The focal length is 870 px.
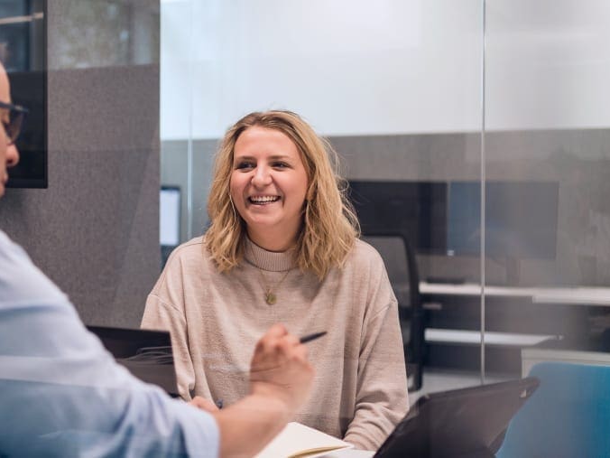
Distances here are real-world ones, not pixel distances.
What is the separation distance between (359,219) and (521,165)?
5.48ft

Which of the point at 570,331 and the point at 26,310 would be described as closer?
the point at 26,310

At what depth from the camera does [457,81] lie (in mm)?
2778

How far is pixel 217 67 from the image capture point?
2.02 meters

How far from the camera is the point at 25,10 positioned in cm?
106

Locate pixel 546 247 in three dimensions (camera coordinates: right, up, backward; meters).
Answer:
(0.71, -0.05, -2.66)

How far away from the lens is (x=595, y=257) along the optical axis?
2.40m

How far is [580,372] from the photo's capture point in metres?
1.23

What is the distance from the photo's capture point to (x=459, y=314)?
3.10m

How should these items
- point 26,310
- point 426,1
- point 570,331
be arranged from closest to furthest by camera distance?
point 26,310
point 570,331
point 426,1

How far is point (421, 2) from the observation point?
263 centimetres

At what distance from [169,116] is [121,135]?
8.9 inches

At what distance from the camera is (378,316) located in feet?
3.04

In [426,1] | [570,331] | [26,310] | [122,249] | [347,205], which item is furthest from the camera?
[426,1]

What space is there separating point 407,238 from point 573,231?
723mm

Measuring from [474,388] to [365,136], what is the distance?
219 cm

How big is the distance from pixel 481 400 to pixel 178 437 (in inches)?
12.9

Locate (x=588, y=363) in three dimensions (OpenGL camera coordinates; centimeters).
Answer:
(41, -20, -133)

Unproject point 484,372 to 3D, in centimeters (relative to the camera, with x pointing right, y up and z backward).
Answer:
(37, -30, -188)

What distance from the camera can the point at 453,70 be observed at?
2.74 metres

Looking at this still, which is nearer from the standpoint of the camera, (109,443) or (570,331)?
(109,443)

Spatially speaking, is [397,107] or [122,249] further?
[397,107]

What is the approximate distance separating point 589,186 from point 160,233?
162 cm
